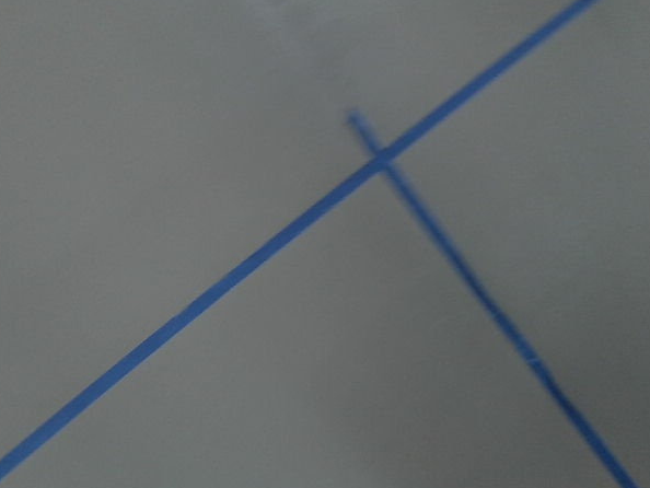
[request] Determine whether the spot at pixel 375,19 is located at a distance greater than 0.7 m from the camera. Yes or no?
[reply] no
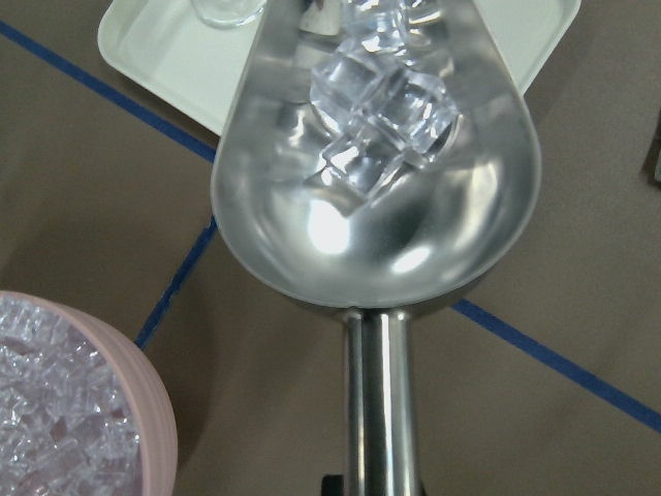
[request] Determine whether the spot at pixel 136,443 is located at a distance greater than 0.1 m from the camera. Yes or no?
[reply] yes
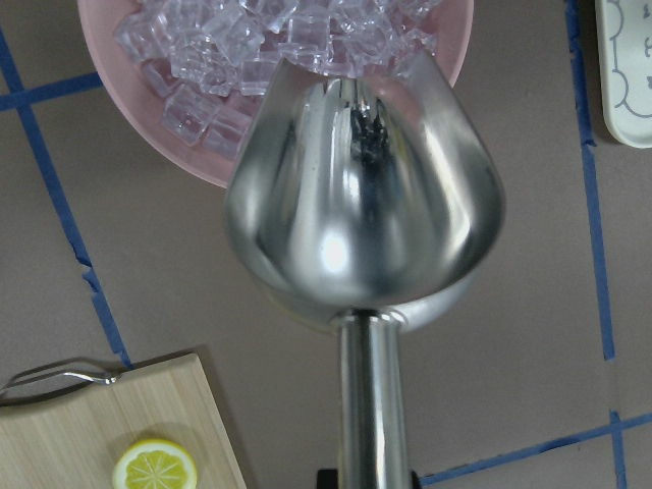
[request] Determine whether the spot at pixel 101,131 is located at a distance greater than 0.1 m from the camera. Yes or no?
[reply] yes
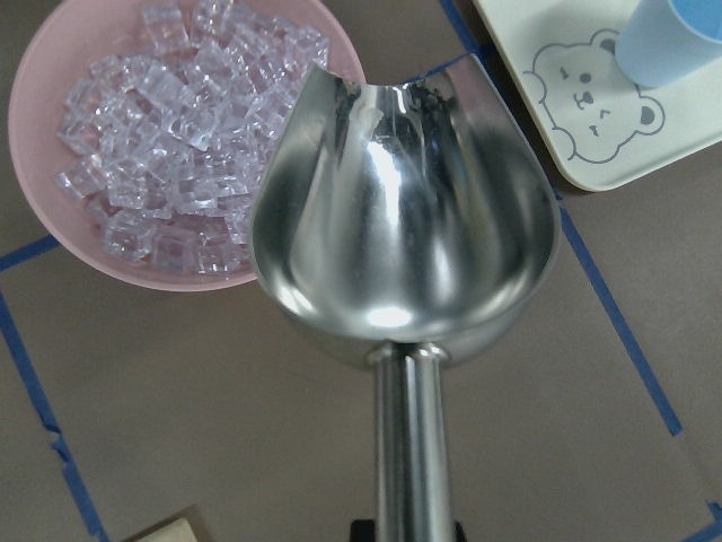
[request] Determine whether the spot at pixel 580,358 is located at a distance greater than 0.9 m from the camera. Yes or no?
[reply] no
